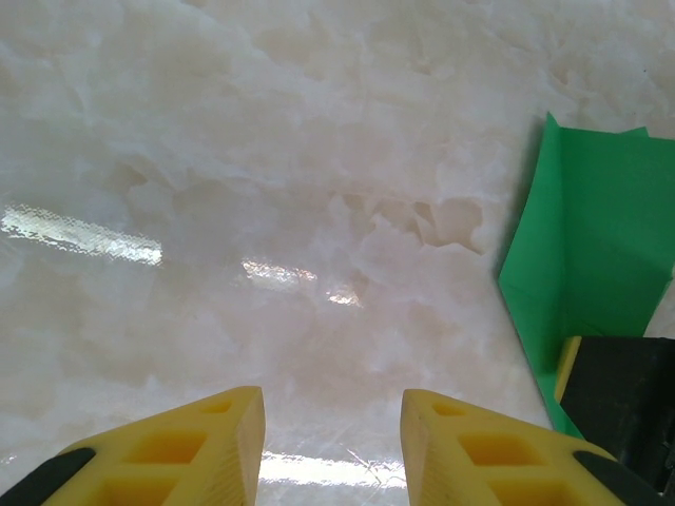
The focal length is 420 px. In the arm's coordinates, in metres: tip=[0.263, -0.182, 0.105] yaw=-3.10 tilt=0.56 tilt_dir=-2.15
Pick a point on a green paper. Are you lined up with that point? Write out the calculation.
Green paper: pixel (586, 271)
Spot straight below the gripper: (260, 332)
Error right in the image: about 0.172 m
Error up in the image: about 0.026 m
Image right, in the arm's axes = (cos(yaw), sin(yaw)) = (cos(-3.10), sin(-3.10)) = (-0.999, -0.042)
Image up, in the arm's axes = (-sin(yaw), cos(yaw)) = (0.042, -0.999)
Move = error right * image right + error up * image up = 0.172 * (-0.999, -0.042) + 0.026 * (0.042, -0.999) = (-0.171, -0.033) m
New position = tip + move = (0.263, -0.182) + (-0.171, -0.033) = (0.092, -0.215) m
Length of the move = sqrt((-0.171)^2 + (-0.033)^2) = 0.174 m
Lined up (within 0.02 m)? 0.174 >= 0.02, so no
